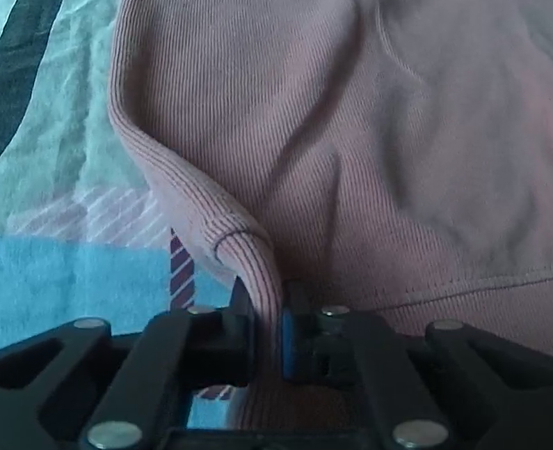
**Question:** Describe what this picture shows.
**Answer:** A black gripper is closed around the edge of a dusty pink ribbed piece of clothing lying on a patterned blue and teal cloth.

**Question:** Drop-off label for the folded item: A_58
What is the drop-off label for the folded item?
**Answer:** A_58

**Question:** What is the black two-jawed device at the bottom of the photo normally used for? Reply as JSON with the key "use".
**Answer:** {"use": "gripping and holding objects"}

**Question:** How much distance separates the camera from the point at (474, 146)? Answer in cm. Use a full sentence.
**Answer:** The picture puts the point at (474, 146) at a depth of 22.4 cm.

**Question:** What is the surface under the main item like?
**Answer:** Blue and teal patterned fabric

